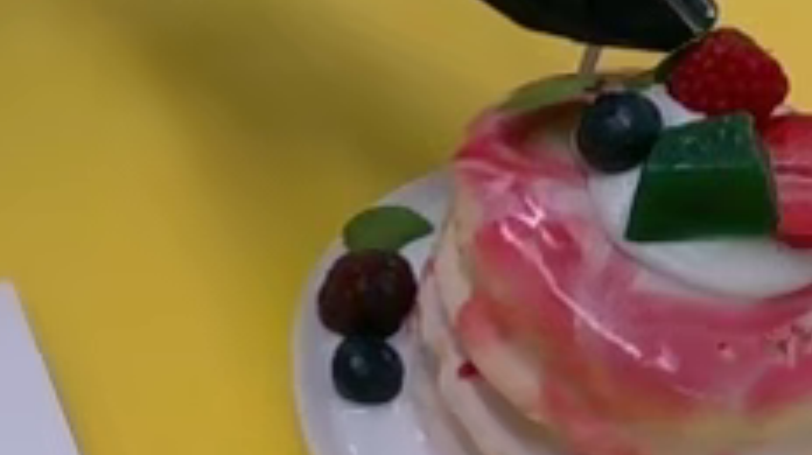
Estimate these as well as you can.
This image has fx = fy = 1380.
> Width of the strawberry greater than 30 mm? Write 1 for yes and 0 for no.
0
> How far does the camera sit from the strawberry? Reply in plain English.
The depth of the strawberry is 216 mm.
